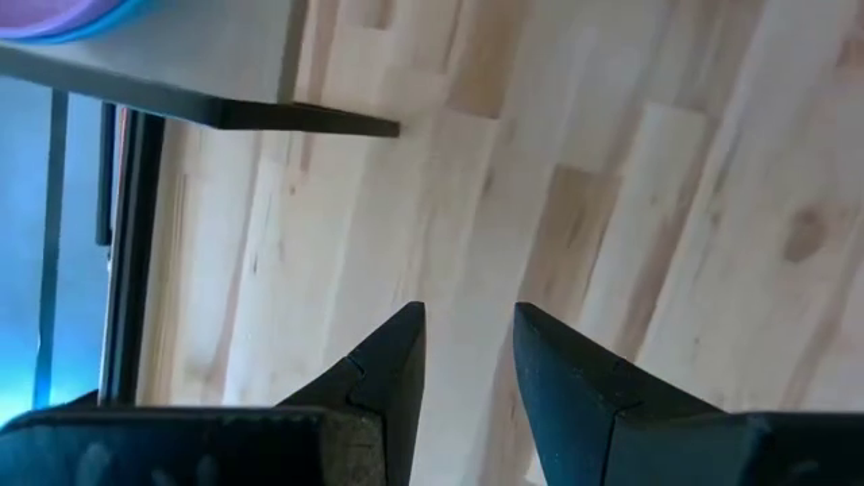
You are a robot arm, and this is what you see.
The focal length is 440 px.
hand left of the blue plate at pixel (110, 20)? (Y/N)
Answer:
N
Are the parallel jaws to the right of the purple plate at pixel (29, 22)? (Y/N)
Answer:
Y
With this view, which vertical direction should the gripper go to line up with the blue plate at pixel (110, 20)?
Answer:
up
